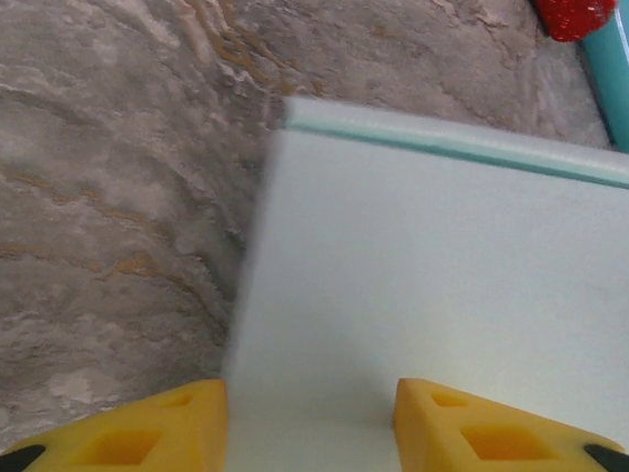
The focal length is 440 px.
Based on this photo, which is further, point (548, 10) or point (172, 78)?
point (548, 10)

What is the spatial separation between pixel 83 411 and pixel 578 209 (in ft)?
0.437

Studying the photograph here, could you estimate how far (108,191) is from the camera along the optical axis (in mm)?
113

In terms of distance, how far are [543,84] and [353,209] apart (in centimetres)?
25.8

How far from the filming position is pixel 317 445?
9.0 cm

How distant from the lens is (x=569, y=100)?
32.3 centimetres

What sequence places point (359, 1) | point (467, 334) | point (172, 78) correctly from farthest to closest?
point (359, 1)
point (172, 78)
point (467, 334)

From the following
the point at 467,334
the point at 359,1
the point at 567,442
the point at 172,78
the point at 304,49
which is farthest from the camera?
the point at 359,1

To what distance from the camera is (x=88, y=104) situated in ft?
0.363

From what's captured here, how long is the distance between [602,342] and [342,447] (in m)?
0.067

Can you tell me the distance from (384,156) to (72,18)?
0.284ft

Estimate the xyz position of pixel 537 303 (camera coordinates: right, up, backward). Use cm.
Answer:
(5.3, -1.6, -10.4)

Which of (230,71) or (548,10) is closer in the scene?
(230,71)

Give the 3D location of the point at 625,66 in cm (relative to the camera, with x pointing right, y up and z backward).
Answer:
(22.9, 12.5, -32.5)

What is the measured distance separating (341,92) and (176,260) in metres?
0.092

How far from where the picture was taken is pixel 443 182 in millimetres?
106

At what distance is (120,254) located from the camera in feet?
0.374

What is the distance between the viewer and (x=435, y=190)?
0.105 metres

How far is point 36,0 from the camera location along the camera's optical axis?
4.10 inches

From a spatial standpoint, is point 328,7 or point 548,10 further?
point 548,10

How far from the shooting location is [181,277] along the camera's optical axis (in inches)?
4.92

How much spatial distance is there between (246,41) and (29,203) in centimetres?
8.4

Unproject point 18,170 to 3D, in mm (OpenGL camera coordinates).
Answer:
(-70, 15, -100)
